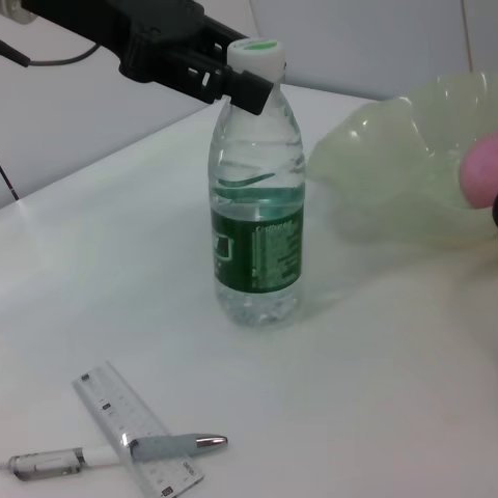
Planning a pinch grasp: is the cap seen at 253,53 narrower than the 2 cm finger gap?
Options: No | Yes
No
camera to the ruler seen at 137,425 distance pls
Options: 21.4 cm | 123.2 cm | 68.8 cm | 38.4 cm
38.4 cm
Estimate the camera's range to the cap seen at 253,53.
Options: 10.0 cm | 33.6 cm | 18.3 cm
33.6 cm
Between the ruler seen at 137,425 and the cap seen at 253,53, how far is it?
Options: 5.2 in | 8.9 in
8.9 in
